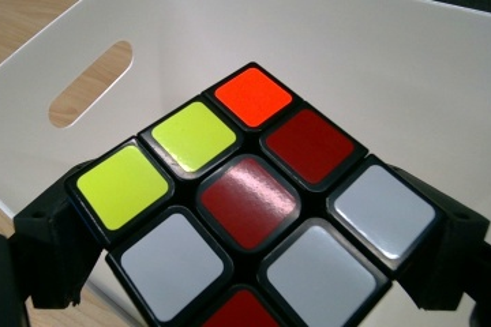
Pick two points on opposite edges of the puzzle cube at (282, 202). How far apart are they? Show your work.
Physical span ≈ 6.5 cm
Edge pixels: (135, 302), (365, 147)
Span in the image = √((365 − 135)² + (302 − 147)²) = 277 px
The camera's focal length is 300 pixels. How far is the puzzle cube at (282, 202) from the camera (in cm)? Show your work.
Depth = focal length × physical span / span in the image = 300 × 6.5 / 277 = 7.0 cm
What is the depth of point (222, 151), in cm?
7.5
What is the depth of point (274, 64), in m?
0.222
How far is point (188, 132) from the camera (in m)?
0.078
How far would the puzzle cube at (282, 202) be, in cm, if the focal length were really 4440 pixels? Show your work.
Depth = focal length × physical span / span in the image = 4440 × 6.5 / 277 = 104.2 cm
